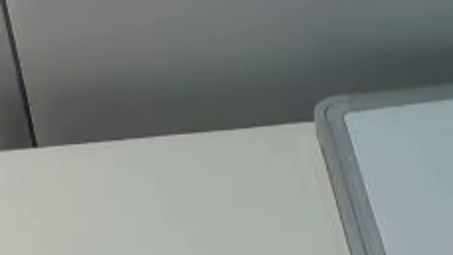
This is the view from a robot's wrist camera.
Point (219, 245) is 0.0 centimeters above the work surface.
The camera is 45.2 centimeters above the work surface.
